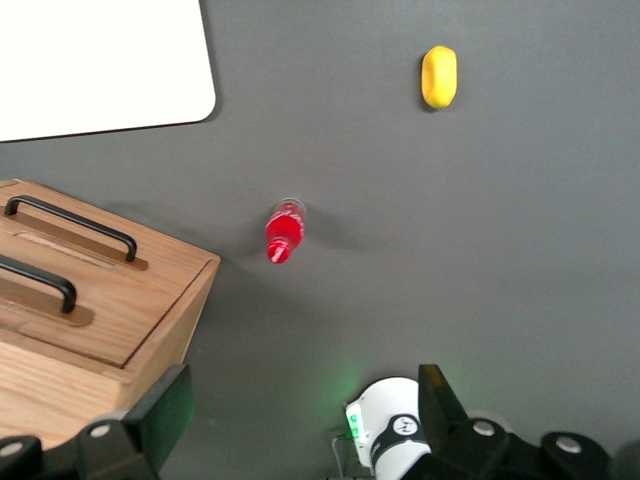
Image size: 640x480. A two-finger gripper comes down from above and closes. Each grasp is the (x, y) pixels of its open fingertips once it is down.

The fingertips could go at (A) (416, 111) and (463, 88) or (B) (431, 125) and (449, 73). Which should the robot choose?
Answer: A

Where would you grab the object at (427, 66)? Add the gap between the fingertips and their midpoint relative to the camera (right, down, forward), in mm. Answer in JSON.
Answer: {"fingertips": [[415, 78], [458, 76]], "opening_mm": 64, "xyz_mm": [164, -238, 561]}

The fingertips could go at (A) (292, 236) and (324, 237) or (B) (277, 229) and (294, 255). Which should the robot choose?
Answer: B

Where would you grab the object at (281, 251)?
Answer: [[262, 240], [299, 249]]

